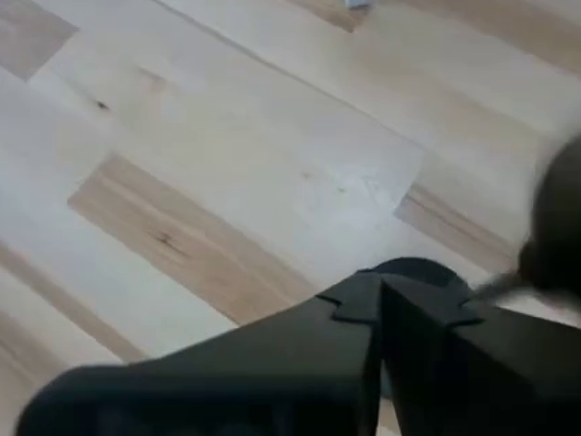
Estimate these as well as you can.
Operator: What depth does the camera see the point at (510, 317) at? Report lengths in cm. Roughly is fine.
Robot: 7
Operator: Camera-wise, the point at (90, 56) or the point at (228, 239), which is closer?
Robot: point at (228, 239)
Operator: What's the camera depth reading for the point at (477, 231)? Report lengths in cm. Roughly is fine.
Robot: 23
